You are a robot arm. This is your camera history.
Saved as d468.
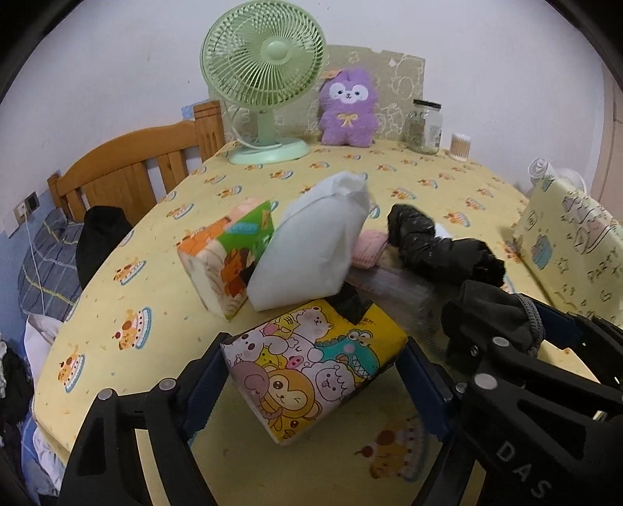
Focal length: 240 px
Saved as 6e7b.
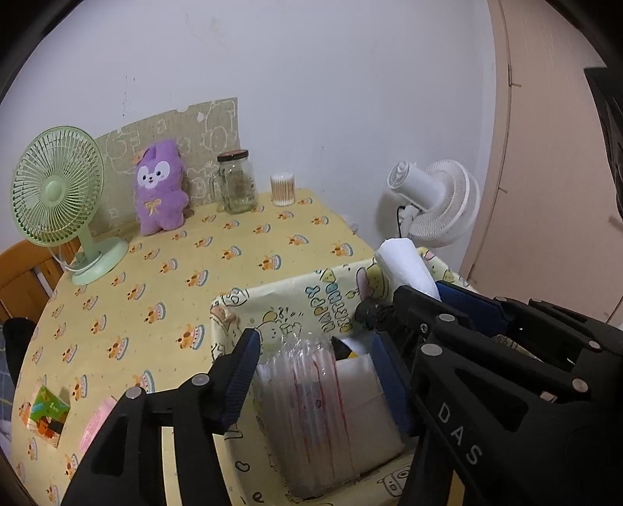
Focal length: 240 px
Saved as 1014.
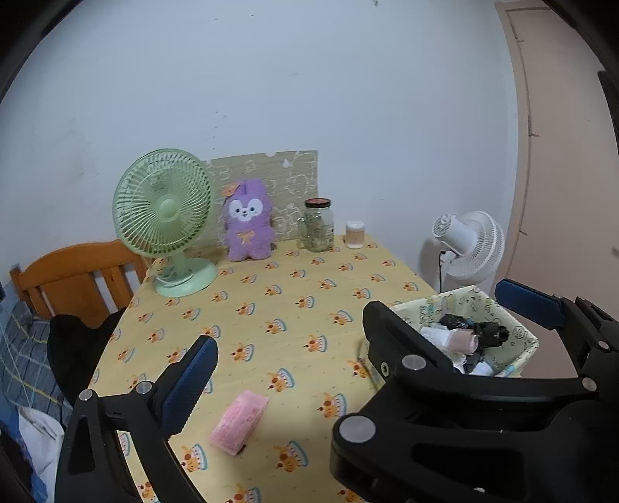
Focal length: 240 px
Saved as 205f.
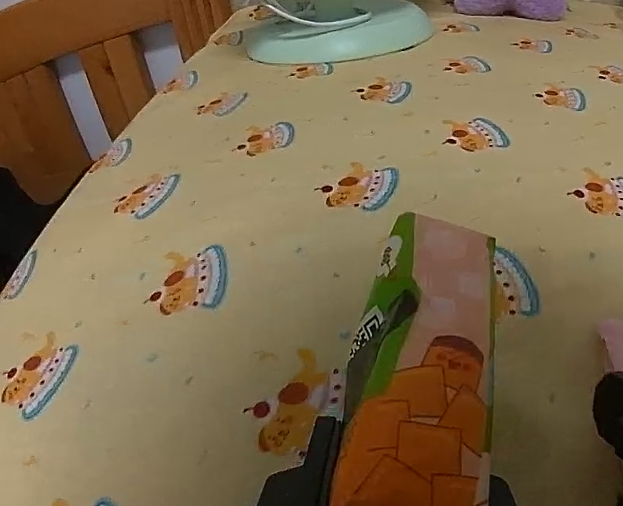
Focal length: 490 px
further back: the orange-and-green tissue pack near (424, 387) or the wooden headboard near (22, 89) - the wooden headboard
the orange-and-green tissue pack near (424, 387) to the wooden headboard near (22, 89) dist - 80.4 centimeters
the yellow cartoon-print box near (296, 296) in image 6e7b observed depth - 17.9 centimeters
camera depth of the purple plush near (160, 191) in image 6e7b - 43.0 centimeters
